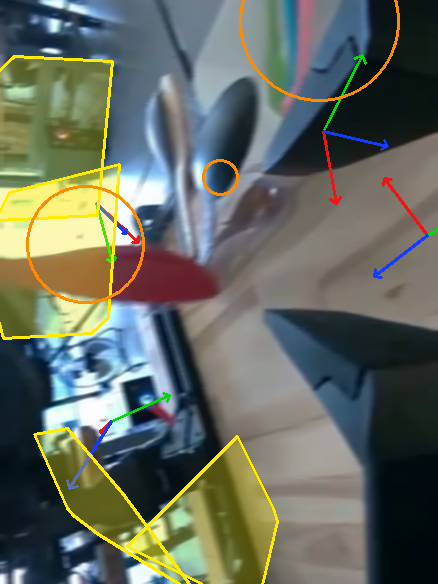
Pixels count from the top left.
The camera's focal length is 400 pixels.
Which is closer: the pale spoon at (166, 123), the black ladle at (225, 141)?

the black ladle

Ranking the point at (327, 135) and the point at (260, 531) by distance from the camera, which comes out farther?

the point at (260, 531)

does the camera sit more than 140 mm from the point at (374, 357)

nope

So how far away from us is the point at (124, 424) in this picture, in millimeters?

2175 mm

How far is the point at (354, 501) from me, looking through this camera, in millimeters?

386 mm

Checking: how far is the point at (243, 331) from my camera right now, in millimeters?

510 mm

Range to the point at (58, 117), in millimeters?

3414 mm

